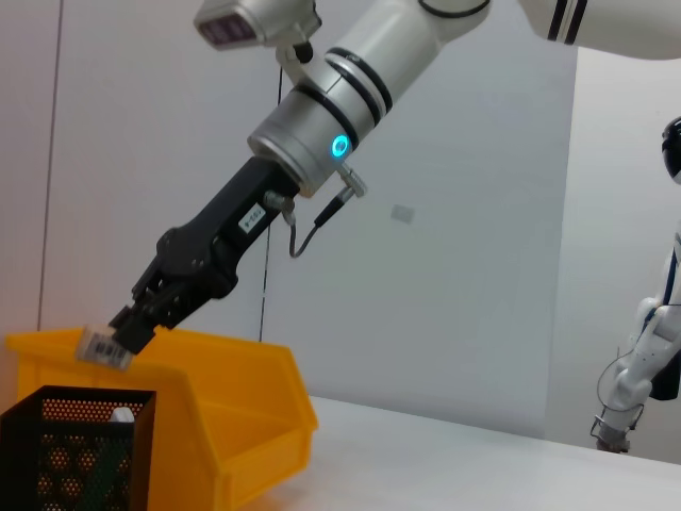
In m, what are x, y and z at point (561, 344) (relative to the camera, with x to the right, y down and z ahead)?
(0.850, 0.321, 2.437)

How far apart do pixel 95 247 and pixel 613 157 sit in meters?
2.19

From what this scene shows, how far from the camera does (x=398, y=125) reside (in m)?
0.88

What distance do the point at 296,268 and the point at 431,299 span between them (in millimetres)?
198

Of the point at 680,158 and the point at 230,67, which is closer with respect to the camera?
the point at 230,67

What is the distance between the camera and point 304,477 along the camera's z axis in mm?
597

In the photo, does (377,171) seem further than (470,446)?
Yes

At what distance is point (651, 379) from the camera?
178.9 cm

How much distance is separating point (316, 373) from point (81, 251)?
40.8cm

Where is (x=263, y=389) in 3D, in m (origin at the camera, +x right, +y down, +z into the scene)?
(-0.061, 0.114, 0.565)

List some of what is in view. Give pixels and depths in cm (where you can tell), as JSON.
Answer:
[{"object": "small white label", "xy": [253, 218]}, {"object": "eraser", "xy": [102, 347], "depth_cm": 43.0}]

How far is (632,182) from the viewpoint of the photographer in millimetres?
2366

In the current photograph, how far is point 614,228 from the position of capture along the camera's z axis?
2384 mm

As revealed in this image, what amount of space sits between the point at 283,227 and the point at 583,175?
180.4 centimetres

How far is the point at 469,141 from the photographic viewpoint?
2.774ft

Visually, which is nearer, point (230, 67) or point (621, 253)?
point (230, 67)

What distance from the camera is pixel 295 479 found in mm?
588

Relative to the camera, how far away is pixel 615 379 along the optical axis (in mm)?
1857
